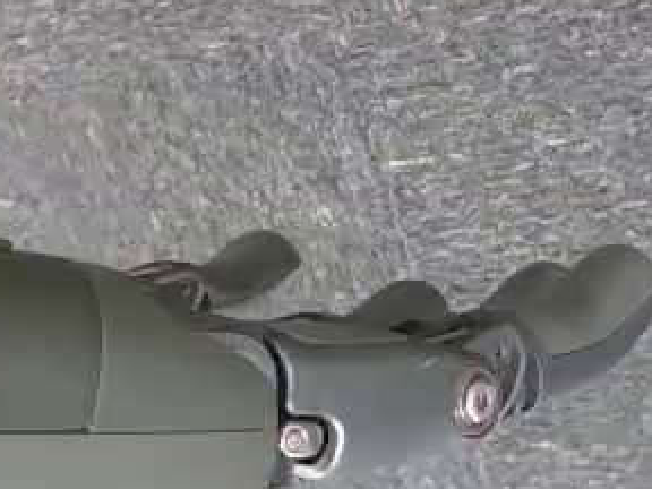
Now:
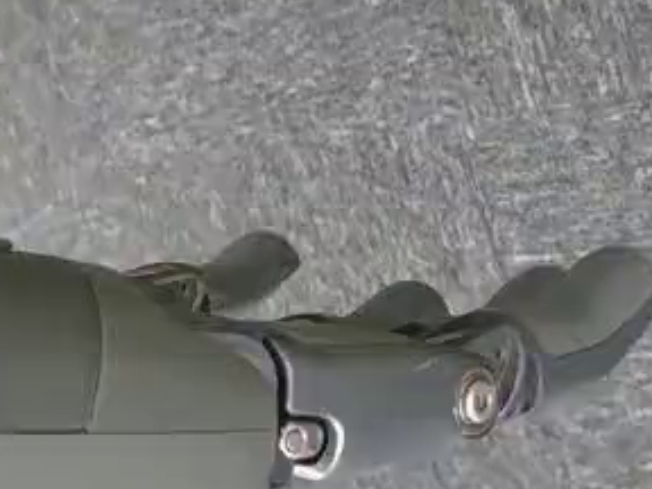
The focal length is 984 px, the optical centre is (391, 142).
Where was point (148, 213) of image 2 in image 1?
[25, 137]
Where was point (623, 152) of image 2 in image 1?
[490, 53]
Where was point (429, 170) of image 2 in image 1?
[303, 79]
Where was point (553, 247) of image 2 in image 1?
[425, 151]
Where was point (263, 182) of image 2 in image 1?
[140, 98]
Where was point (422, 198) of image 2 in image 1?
[298, 107]
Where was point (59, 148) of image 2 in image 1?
out of view
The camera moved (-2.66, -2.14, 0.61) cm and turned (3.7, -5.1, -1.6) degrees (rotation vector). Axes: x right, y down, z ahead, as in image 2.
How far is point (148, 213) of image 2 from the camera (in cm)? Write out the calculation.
In image 1: (25, 137)
Lens distortion: small
Corrected for the turn = (25, 137) rotated by (-3.7, 5.1, 1.6) degrees = (121, 191)
Parallax in x = 121 - 148 = -27 px
Pixels from centre = 121 - 391 = -270 px
Depth = (focal length · move right - pixels from centre · move ahead) / parallax = (984 · (-2.66) - (-270) · 0.61) / (-27) = (-2617.44 - (-164.7)) / (-27) = -2452.74 / (-27) = 90.8 cm
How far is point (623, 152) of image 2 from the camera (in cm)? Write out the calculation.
In image 1: (490, 53)
Lens distortion: small
Corrected for the turn = (490, 53) rotated by (-3.7, 5.1, 1.6) degrees = (581, 120)
Parallax in x = 581 - 623 = -42 px
Pixels from centre = 581 - 391 = 190 px
Depth = (focal length · move right - pixels from centre · move ahead) / parallax = (984 · (-2.66) - 190 · 0.61) / (-42) = (-2617.44 - 115.9) / (-42) = -2733.34 / (-42) = 65.1 cm
